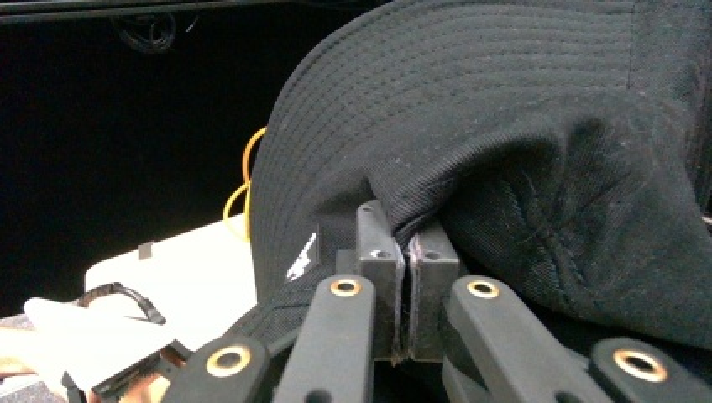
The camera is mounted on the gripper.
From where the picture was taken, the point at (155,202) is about 122.4 centimeters away.
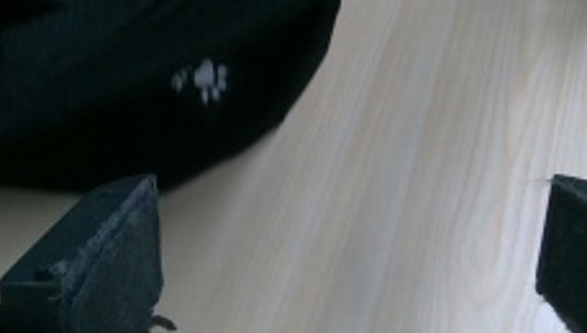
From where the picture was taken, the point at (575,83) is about 26.3 centimeters away.
